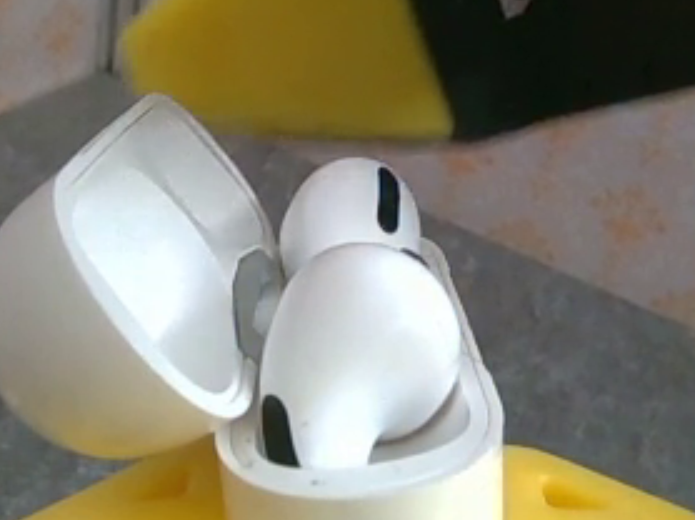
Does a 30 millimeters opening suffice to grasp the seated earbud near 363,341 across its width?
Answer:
yes
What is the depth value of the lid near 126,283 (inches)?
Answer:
approx. 2.6 inches
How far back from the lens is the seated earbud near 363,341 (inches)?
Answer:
approx. 2.7 inches
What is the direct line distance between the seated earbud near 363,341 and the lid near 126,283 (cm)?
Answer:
approx. 1.7 centimeters
